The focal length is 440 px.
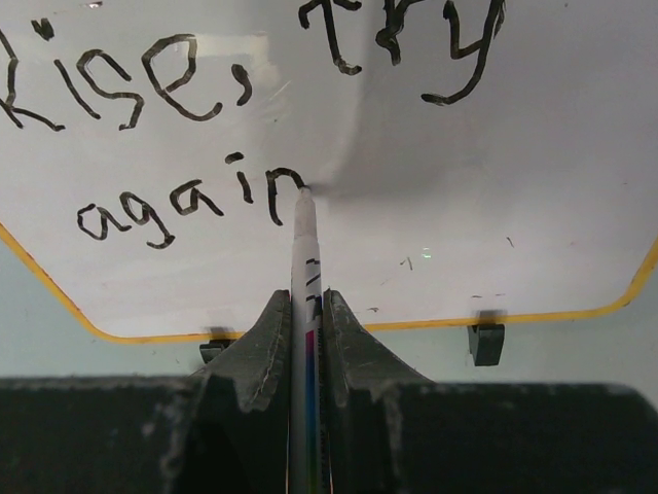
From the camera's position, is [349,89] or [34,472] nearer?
[34,472]

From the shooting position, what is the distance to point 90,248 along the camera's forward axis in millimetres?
204

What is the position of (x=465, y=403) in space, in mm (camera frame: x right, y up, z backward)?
(10, -12, -34)

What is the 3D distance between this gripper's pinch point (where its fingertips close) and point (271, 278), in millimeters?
73

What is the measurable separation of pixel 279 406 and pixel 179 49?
4.50 inches

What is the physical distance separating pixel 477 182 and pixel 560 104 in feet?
0.126

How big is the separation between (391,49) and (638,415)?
0.416 feet

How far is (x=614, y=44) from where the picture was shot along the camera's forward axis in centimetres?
13.6

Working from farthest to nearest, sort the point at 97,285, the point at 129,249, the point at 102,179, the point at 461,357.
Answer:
1. the point at 461,357
2. the point at 97,285
3. the point at 129,249
4. the point at 102,179

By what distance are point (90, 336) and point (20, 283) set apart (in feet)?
0.212

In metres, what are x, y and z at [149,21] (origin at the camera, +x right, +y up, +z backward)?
(-0.054, 0.068, -0.131)

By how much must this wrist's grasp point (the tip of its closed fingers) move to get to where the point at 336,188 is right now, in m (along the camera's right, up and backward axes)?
(0.010, 0.041, -0.028)

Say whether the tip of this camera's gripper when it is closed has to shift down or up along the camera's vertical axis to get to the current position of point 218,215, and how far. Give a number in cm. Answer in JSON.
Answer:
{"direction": "up", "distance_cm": 3.1}

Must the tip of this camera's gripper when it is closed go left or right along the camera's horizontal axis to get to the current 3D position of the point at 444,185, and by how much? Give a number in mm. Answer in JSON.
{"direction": "right", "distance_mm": 52}

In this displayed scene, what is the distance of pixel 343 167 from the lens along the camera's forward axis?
0.556 ft

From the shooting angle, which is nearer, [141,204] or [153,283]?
[141,204]

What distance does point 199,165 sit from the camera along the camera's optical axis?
0.169 metres

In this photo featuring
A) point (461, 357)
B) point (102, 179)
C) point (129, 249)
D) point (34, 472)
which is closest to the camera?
point (34, 472)

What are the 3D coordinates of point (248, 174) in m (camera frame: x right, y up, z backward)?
(-0.032, 0.028, -0.173)

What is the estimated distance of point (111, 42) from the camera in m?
0.135

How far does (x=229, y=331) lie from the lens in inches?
10.03

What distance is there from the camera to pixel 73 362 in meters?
0.290

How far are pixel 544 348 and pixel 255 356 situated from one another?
22.3 cm

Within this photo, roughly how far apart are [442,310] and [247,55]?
160mm

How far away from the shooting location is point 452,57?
139 millimetres

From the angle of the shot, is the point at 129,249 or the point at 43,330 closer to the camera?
the point at 129,249

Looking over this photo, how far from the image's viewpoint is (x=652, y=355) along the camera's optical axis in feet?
0.832
